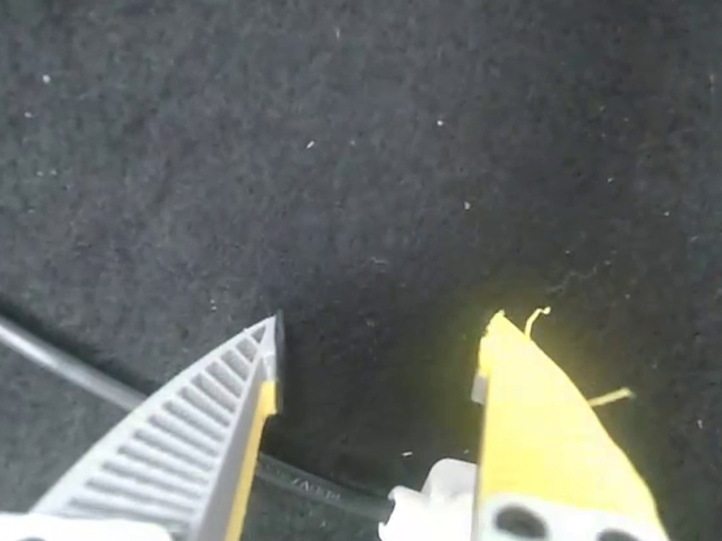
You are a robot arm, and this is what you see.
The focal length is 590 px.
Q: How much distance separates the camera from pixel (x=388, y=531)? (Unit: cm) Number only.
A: 13
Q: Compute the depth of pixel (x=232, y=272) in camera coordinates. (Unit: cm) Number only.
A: 12
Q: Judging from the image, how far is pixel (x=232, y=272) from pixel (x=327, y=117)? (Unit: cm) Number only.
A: 4
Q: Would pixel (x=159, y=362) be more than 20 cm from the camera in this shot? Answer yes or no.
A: no
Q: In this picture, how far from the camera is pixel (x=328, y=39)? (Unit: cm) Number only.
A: 12
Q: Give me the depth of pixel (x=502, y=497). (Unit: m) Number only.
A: 0.08
